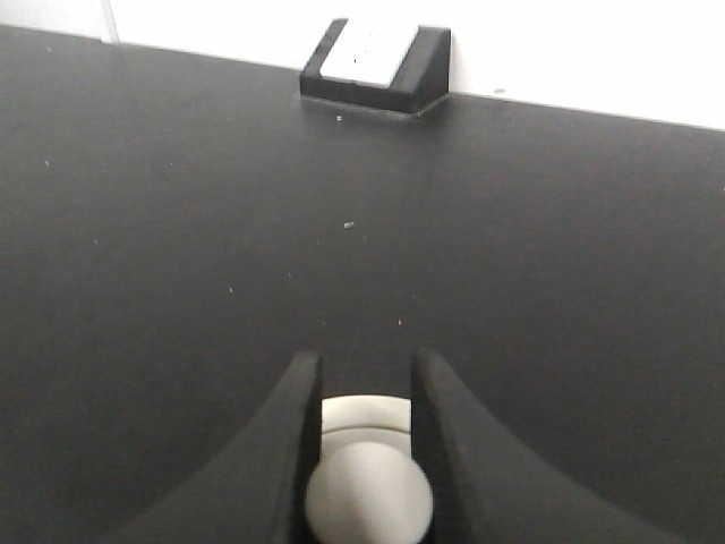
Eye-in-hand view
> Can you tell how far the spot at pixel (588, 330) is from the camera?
30.5 centimetres.
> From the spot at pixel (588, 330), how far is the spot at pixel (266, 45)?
60.5 centimetres or so.
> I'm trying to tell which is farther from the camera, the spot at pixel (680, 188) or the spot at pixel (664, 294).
The farther one is the spot at pixel (680, 188).
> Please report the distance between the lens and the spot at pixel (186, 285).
35.0 centimetres or so.
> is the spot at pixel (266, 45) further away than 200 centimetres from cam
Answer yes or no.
no
